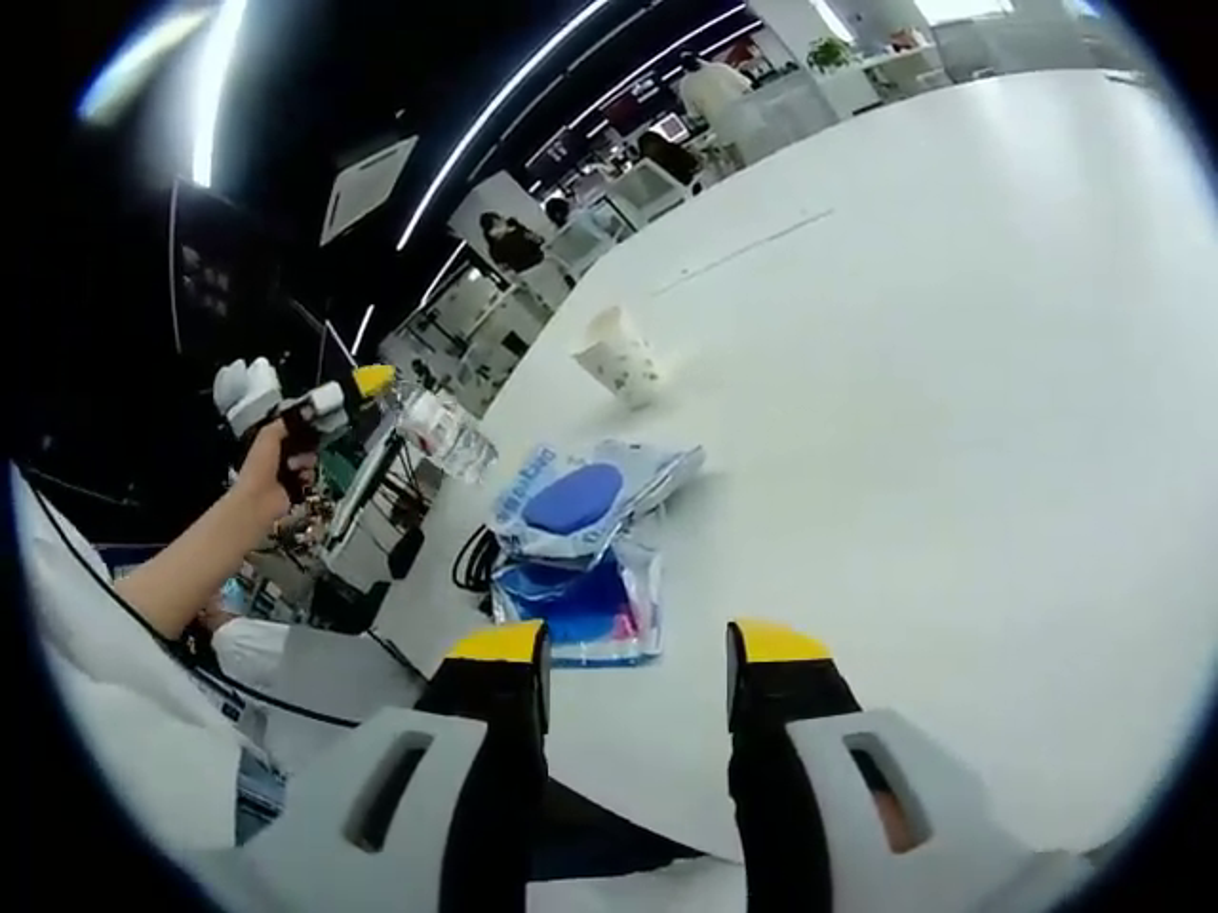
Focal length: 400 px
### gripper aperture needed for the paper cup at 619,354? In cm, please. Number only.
5.3

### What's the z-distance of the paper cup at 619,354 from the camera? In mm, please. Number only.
339

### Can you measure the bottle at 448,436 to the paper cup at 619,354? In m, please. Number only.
0.190

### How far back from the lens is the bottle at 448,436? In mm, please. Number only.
376

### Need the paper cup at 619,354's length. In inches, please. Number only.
3.7

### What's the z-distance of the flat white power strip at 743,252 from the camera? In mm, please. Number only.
468

